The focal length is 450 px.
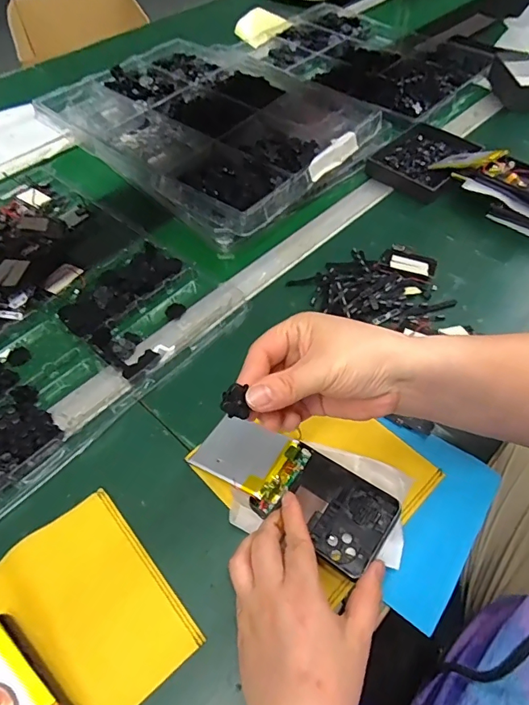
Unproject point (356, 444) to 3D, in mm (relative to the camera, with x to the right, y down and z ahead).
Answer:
(82, 82, 397)

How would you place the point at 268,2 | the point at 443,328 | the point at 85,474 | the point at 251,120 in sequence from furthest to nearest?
the point at 268,2
the point at 251,120
the point at 443,328
the point at 85,474

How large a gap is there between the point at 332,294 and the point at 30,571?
1.245 feet

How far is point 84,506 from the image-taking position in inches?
15.11

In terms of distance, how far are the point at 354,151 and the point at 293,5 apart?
72.6 centimetres

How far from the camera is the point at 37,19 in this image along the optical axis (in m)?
1.616

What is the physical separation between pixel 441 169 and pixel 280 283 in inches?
11.67

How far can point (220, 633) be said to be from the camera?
32.5cm

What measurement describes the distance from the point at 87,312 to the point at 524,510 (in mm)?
557

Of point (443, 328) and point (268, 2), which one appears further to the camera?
point (268, 2)

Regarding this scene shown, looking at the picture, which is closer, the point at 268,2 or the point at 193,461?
the point at 193,461

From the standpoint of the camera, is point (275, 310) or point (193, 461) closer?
point (193, 461)

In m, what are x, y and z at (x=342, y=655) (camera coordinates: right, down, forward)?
(0.048, 0.188, 0.273)

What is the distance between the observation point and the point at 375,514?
1.167 ft

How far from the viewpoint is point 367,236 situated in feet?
1.898

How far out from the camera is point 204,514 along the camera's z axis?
377mm

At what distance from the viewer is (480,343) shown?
31.3cm

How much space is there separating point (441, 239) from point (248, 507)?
0.419m

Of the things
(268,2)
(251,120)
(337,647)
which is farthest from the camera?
(268,2)

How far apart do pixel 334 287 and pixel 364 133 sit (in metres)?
0.299

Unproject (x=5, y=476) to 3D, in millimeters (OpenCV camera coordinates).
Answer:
(-222, 107, 383)

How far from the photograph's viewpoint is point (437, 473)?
38.4 centimetres

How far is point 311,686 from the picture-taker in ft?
0.852
